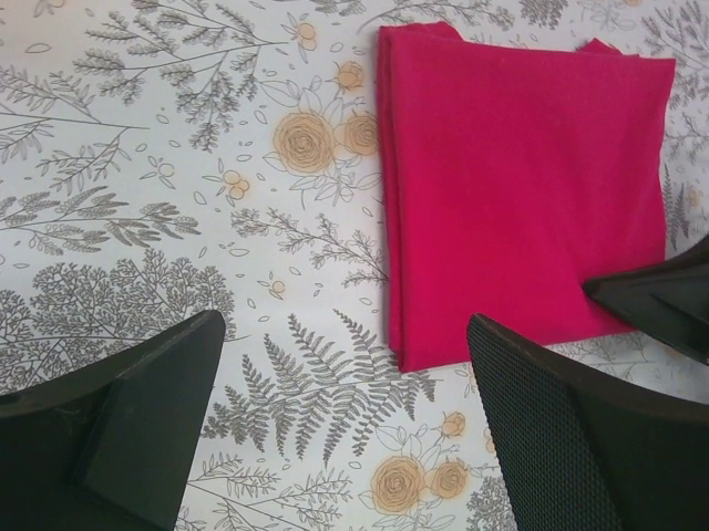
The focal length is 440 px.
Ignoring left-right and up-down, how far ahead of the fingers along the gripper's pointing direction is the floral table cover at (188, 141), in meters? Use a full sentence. The fingertips would draw level with the floral table cover at (188, 141) after a forward move of 0.137 meters.
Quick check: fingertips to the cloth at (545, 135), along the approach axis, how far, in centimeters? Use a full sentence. Counting only the direction the gripper points, the cloth at (545, 135) is ahead of the jaw tips by 18.8 centimeters.
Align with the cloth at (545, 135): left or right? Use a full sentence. Compared with the jaws, the cloth at (545, 135) is off to the right.
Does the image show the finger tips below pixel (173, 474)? No.
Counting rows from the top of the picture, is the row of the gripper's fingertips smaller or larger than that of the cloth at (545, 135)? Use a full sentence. The row number is larger for the gripper's fingertips.
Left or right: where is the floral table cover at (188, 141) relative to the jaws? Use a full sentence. With the gripper as reference, the floral table cover at (188, 141) sits to the left.
